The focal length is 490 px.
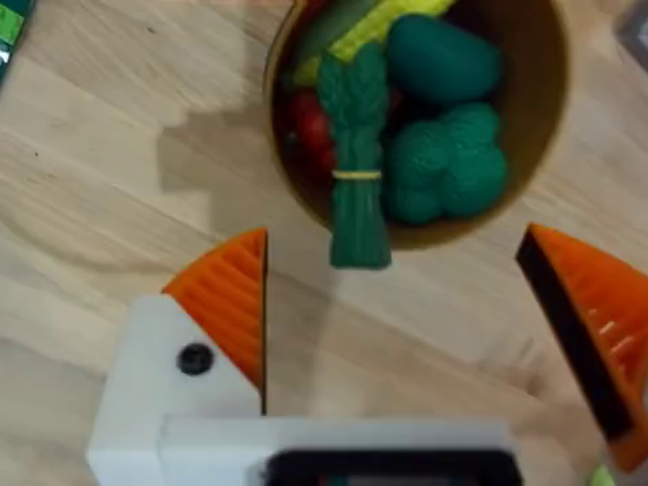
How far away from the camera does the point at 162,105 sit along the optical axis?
0.905 ft

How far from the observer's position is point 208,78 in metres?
0.276

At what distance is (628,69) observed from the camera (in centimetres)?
32.4

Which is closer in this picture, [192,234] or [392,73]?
[392,73]

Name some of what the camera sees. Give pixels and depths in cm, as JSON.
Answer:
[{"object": "bucket", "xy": [540, 122], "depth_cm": 25.2}]

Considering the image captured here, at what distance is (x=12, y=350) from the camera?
1.012 feet

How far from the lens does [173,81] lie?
27.3 centimetres

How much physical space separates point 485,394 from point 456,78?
264 mm

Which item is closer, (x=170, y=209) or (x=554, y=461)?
(x=170, y=209)

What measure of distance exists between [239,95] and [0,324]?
21.3 centimetres

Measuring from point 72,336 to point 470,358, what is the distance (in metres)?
0.288

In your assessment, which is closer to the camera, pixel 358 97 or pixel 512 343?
pixel 358 97

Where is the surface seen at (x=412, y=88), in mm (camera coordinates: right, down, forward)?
(42, -75, 243)

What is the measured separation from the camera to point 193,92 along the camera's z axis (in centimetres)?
27.7

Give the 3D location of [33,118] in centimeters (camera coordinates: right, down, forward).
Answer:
(-16.4, -7.0, 26.4)

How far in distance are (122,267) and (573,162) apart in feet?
0.987

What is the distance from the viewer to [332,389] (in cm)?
37.0

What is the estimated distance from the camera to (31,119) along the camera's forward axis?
10.39 inches
